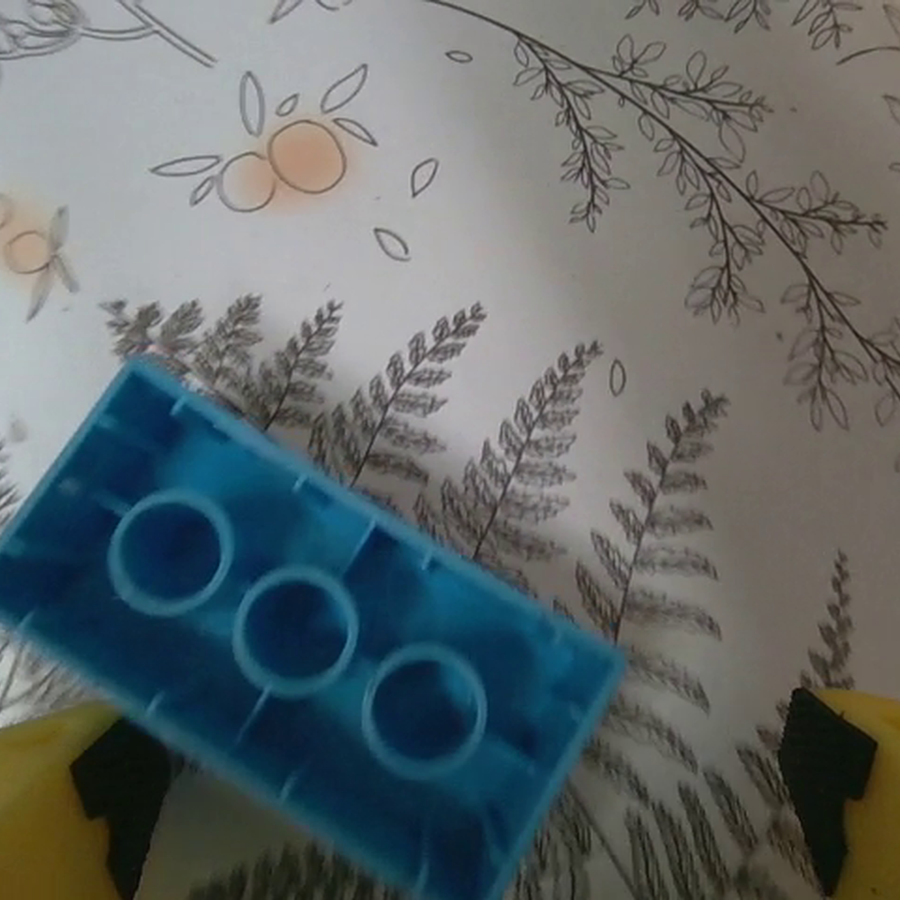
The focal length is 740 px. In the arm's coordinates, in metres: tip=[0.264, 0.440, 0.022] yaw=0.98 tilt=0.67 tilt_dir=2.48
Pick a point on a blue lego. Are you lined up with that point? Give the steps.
Blue lego: at (300, 638)
Where the gripper would land if lowered straight down: (474, 728)
Error right in the picture ≈ -0.020 m
Error up in the picture ≈ 0.012 m
Picture right, in the arm's axes = (cos(yaw), sin(yaw)) = (cos(0.98), sin(0.98)) = (0.557, 0.830)
Picture up, in the arm's axes = (-sin(yaw), cos(yaw)) = (-0.830, 0.557)
Move = error right * picture right + error up * picture up = -0.020 * (0.557, 0.830) + 0.012 * (-0.830, 0.557) = (-0.021, -0.010) m
New position = tip + move = (0.264, 0.440) + (-0.021, -0.010) = (0.243, 0.430) m
Distance to move = sqrt((-0.021)^2 + (-0.010)^2) = 0.023 m
Lined up (within 0.02 m)? 0.023 >= 0.02, so no
